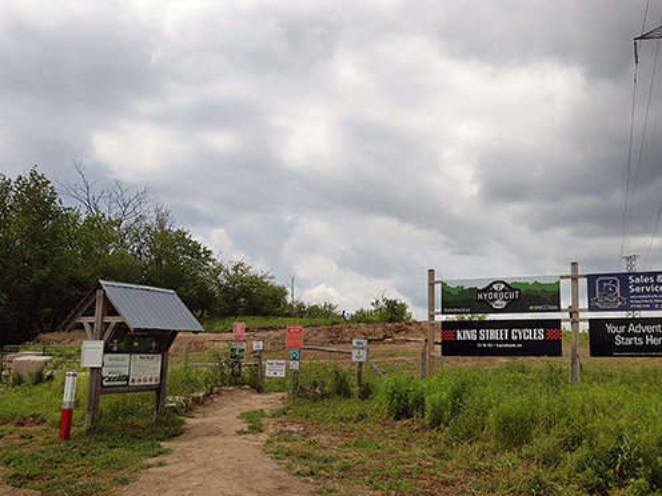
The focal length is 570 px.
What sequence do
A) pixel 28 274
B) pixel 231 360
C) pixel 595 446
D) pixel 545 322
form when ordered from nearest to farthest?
pixel 595 446 < pixel 545 322 < pixel 231 360 < pixel 28 274

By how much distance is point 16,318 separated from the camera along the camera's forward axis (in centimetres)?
3465

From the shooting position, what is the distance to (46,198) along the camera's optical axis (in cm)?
3611

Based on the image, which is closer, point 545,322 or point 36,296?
point 545,322

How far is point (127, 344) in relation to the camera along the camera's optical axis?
1184 cm

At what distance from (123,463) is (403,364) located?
18104 millimetres

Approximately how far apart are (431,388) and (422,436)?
1531mm

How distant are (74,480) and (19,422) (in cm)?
528

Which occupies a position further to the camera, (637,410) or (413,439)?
(413,439)

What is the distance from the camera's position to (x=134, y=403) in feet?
43.0

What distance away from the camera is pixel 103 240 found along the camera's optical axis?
135 ft

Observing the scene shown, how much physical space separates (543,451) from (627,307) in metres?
7.31

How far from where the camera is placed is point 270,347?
36.2 m

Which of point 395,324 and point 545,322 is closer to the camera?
point 545,322

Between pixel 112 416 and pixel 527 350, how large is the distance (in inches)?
381

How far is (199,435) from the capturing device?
35.8 feet

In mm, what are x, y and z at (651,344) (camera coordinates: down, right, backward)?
(2260, 7478, -13020)

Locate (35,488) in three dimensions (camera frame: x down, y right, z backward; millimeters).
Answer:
(3022, -3696, -7269)

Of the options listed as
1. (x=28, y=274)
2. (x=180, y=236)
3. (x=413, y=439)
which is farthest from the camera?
(x=180, y=236)

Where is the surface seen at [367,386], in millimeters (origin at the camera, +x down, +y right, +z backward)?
(3841, 1025, -15786)

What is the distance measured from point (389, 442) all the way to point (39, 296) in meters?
33.1

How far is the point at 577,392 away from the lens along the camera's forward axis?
964 cm

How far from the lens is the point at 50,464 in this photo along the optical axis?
836cm
